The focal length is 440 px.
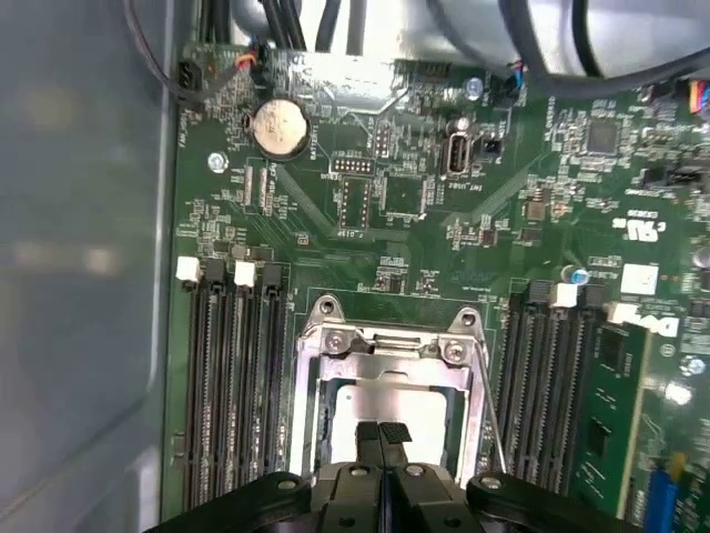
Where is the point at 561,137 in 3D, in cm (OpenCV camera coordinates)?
(8.1, -5.3, 16.9)

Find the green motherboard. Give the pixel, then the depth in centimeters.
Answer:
(422, 200), 17.1 centimeters

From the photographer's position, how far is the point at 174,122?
0.17 metres

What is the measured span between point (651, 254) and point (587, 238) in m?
0.03

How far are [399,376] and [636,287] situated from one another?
101mm

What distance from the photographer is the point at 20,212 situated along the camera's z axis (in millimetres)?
96

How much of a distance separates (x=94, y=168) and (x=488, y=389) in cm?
15.8

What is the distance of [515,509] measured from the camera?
0.10 m

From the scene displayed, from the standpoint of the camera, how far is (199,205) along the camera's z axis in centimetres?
17.2

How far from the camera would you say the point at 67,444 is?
0.12 m

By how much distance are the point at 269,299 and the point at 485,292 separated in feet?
0.28

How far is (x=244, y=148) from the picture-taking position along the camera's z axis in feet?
0.56

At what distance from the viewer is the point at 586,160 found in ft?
0.56

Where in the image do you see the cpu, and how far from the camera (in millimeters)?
[377,396], 171 millimeters

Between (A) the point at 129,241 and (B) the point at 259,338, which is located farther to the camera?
(B) the point at 259,338

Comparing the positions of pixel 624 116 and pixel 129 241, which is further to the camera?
pixel 624 116

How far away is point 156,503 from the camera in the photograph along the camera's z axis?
0.18 meters

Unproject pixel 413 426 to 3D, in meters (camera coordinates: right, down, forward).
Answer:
(0.023, 0.060, 0.171)
